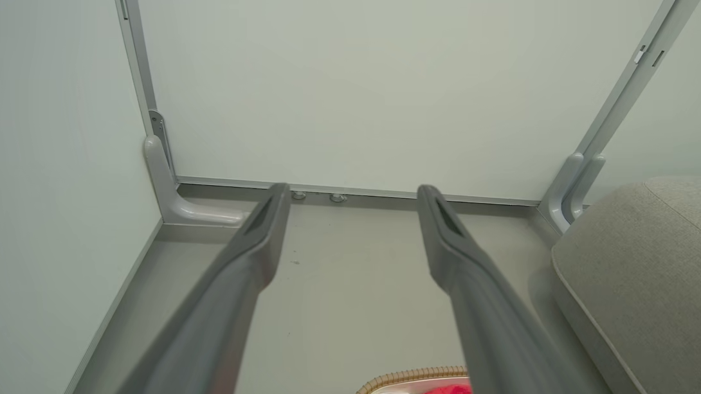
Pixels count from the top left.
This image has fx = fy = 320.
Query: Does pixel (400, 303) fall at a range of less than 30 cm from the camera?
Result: nope
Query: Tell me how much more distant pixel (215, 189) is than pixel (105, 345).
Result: about 29.0 cm
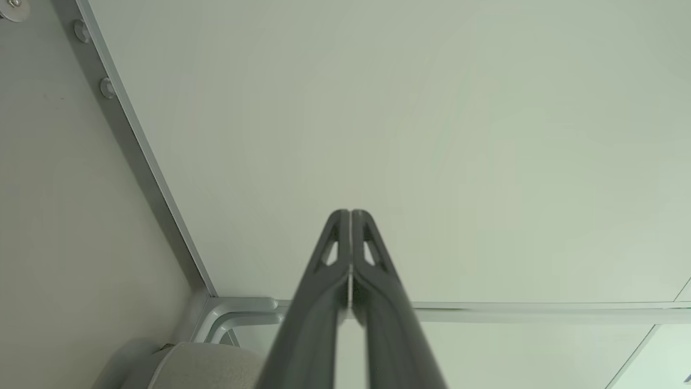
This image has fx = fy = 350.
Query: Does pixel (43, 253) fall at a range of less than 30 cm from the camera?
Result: nope
